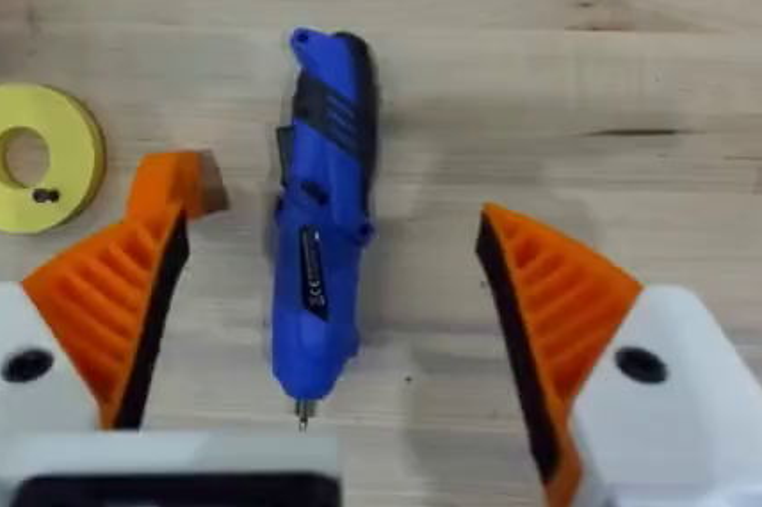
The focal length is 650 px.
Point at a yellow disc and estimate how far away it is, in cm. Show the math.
Position in the image: (16, 107)
Opposite edges: (24, 84), (24, 232)
Apparent span = 232 − 84 = 148 px
True span ≈ 8.6 cm
Depth = focal length × true span ÷ apparent span = 650 × 8.6 ÷ 148 = 37.8 cm
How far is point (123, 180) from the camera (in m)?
0.393
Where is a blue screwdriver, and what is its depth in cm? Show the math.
Position in the image: (326, 232)
Opposite edges: (315, 403), (331, 35)
Apparent span = √((331 − 315)² + (403 − 35)²) = 368 px
True span ≈ 19.9 cm
Depth = focal length × true span ÷ apparent span = 650 × 19.9 ÷ 368 = 35.1 cm
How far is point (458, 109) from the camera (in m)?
0.382
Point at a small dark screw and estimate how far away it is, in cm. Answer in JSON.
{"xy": [45, 194], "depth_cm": 36.9}
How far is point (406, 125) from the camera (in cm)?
38.3
